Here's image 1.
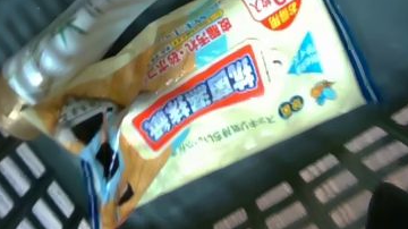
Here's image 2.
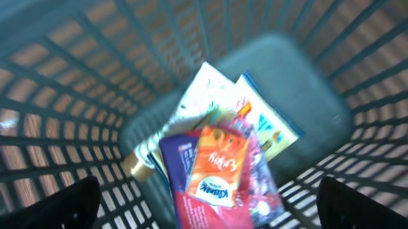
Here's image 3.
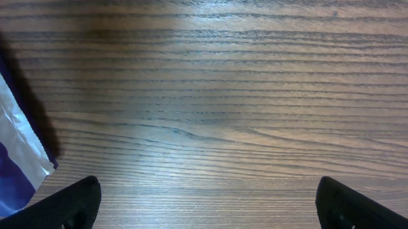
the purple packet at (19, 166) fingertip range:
11.3 cm
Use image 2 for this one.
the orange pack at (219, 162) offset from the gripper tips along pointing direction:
10.7 cm
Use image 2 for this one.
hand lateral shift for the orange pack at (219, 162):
right 1.6 cm
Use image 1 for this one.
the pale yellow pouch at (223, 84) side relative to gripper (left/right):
right
